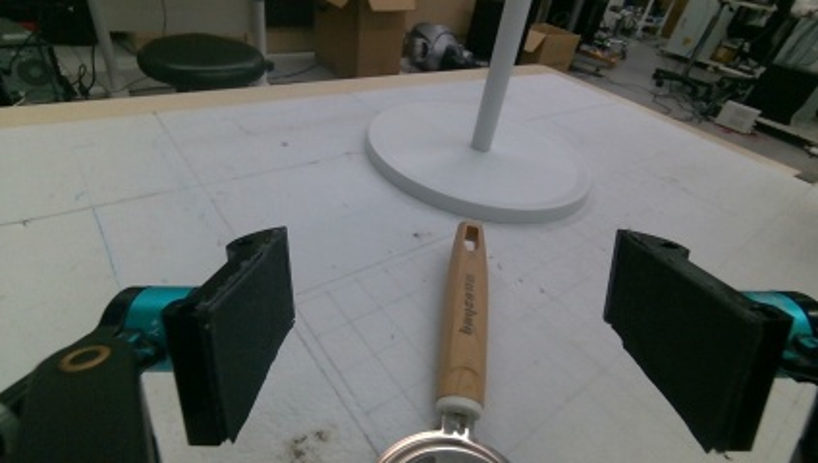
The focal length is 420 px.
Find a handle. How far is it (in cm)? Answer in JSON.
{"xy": [462, 373], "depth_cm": 18.9}
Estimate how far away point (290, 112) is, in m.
0.419
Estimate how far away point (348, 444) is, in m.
0.174
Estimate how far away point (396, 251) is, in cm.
27.6
